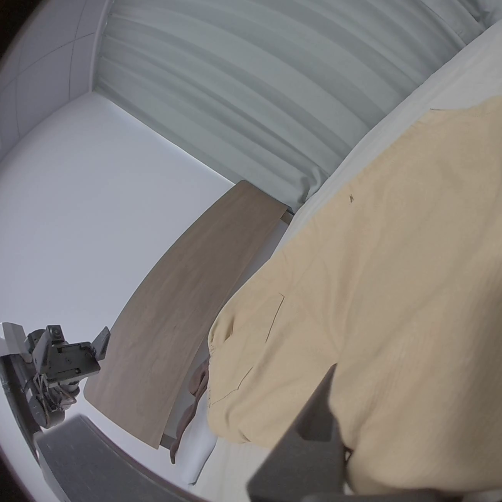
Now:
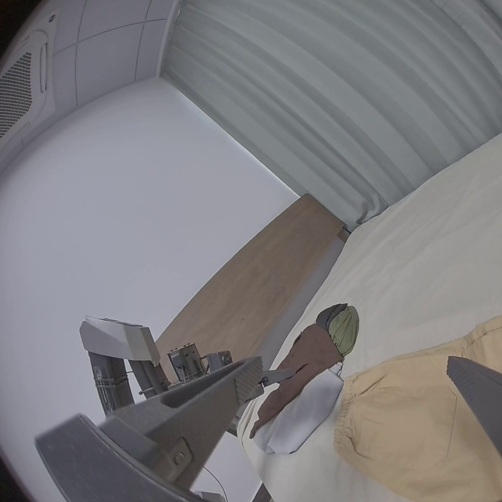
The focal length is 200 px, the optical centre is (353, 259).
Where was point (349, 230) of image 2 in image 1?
[292, 212]
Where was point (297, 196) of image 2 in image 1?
[232, 184]
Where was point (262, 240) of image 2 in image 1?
[192, 237]
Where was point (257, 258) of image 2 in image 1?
[187, 256]
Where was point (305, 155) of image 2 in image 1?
[232, 138]
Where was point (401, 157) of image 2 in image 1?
[332, 117]
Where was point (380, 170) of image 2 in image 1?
[313, 137]
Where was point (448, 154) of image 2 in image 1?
[384, 104]
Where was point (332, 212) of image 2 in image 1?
[271, 195]
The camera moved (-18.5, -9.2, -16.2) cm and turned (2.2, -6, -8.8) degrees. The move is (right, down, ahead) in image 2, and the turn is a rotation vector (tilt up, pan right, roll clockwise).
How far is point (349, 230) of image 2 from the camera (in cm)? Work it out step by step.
Same point in image 1: (292, 212)
Lens distortion: small
Corrected for the turn = (292, 212) rotated by (-2.2, 6, 8.8) degrees = (322, 214)
Shift in x = 322 − 349 = -27 px
Pixels from centre = 322 − 353 = -31 px
Depth = (focal length × move right − pixels from centre × move ahead) / shift = (200 × (-18.5) − (-31) × (-16.2)) / (-27) = (-3700 − 502.2) / (-27) = -4202.2 / (-27) = 155.6 cm
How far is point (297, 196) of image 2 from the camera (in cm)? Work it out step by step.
Same point in image 1: (232, 184)
Lens distortion: too large to triangulate
Depth by eye ≈ 147.7 cm
